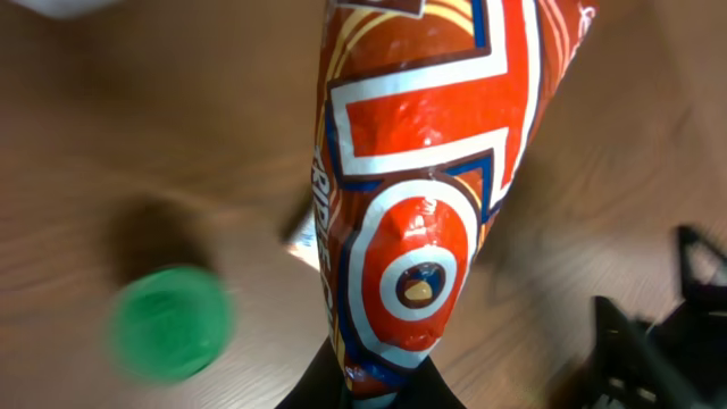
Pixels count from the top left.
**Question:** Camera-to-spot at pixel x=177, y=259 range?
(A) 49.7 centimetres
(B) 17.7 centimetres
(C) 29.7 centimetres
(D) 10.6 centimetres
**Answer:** (C)

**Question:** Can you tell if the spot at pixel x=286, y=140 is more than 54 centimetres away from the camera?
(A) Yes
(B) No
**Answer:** (B)

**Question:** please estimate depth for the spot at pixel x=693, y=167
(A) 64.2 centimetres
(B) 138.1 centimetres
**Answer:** (A)

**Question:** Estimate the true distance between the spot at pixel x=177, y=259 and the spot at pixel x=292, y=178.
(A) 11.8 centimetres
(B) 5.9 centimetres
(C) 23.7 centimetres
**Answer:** (A)

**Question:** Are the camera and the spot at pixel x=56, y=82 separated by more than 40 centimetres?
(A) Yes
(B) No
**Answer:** (B)

